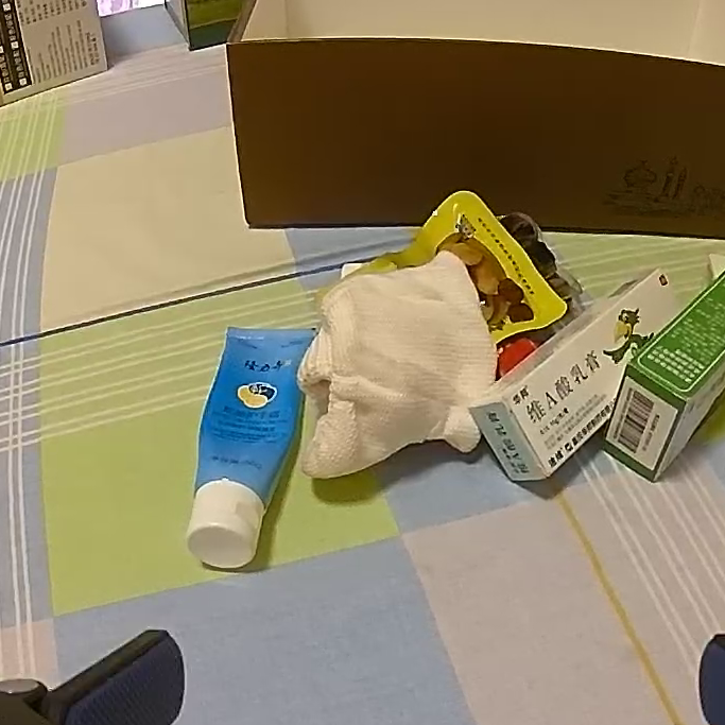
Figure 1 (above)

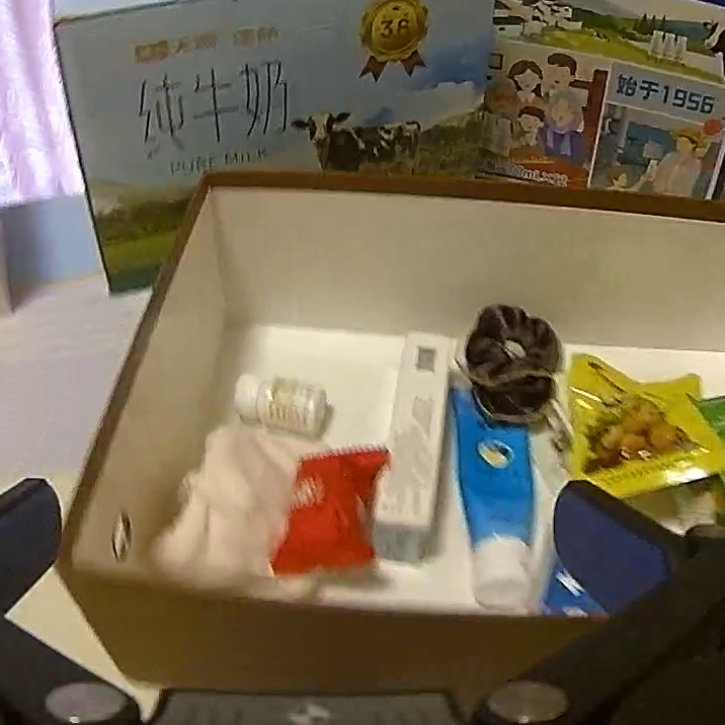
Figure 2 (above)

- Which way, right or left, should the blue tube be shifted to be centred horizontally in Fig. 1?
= right
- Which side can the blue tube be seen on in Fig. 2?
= right
